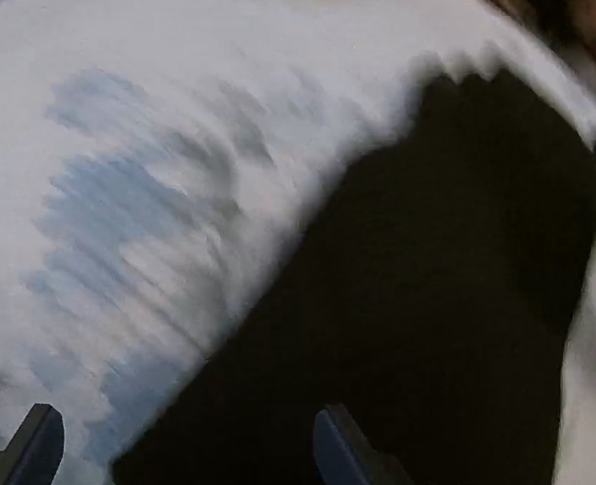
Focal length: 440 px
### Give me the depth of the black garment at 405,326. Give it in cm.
21 centimeters

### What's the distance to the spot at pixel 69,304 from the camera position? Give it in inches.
7 inches

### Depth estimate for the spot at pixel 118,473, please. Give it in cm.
15 centimeters

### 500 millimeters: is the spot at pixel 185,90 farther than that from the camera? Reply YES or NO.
NO

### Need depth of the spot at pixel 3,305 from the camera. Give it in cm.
17 centimeters

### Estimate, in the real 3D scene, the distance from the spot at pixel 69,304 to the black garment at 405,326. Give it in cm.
16 centimeters

